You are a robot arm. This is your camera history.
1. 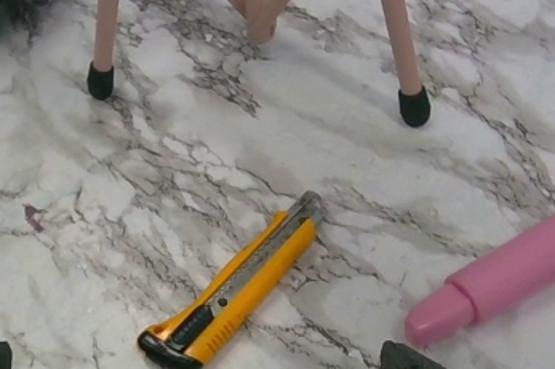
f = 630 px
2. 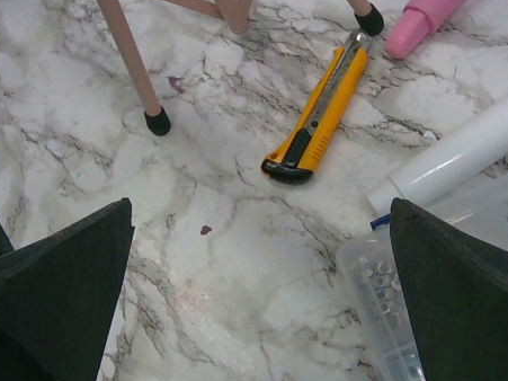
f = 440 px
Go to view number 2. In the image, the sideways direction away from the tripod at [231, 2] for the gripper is right.
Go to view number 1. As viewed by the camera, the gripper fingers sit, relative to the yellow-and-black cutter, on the right.
